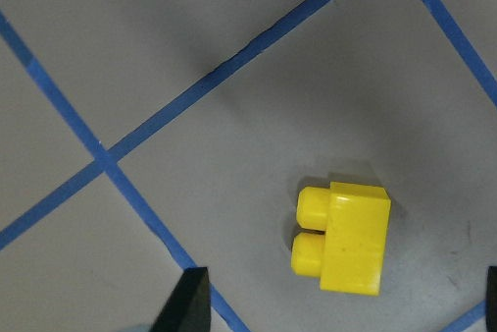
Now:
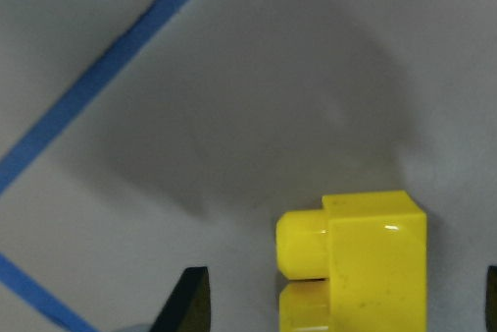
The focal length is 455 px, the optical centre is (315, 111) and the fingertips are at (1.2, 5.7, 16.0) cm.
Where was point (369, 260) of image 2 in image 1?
[351, 223]
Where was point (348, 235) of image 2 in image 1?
[341, 205]
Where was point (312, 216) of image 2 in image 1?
[322, 191]
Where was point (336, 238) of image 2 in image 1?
[334, 205]
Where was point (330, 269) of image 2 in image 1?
[328, 224]
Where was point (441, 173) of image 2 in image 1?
[409, 181]
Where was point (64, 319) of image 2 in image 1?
[158, 230]
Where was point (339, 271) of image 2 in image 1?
[332, 225]
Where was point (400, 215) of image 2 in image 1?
[374, 198]
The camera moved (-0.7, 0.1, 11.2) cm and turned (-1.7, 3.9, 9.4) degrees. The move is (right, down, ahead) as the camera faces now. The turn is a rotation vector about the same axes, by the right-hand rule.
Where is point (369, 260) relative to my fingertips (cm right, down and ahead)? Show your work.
In image 1: (351, 223)
Lens distortion: small
Without the rotation = (351, 223) rotated by (1.7, -3.9, -9.4) degrees = (336, 204)
Disparity in y = 204 − 260 = -56 px
Pixels from centre = 204 − 111 = 93 px
Depth = (focal length × move down − pixels from centre × move ahead) / disparity = (455 × 0.1 − 93 × 11.2) / (-56) = (45.5 − 1041.6) / (-56) = -996.1 / (-56) = 17.8 cm
Right of the camera = (x − centre x) × depth / focal length = (369 − 315) × 17.8 / 455 = 2.1 cm
Down from the camera = (y − centre y) × depth / focal length = (260 − 111) × 17.8 / 455 = 5.8 cm
Offset = (right, down, depth) − fingertips = (2.1, 5.8, 17.8) − (1.2, 5.7, 16.0) = (0.9, 0.1, 1.8) cm
Between the fingers? no
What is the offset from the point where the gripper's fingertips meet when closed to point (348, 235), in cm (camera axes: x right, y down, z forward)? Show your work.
In image 1: (341, 205)
Lens distortion: small
Without the rotation = (341, 205) rotated by (1.7, -3.9, -9.4) degrees = (324, 188)
Disparity in y = 188 − 235 = -47 px
Pixels from centre = 188 − 111 = 77 px
Depth = (focal length × move down − pixels from centre × move ahead) / disparity = (455 × 0.1 − 77 × 11.2) / (-47) = (45.5 − 862.4) / (-47) = -816.9 / (-47) = 17.4 cm
Right of the camera = (x − centre x) × depth / focal length = (348 − 315) × 17.4 / 455 = 1.3 cm
Down from the camera = (y − centre y) × depth / focal length = (235 − 111) × 17.4 / 455 = 4.7 cm
Offset = (right, down, depth) − fingertips = (1.3, 4.7, 17.4) − (1.2, 5.7, 16.0) = (0.1, -1.0, 1.4) cm
Between the fingers? maybe
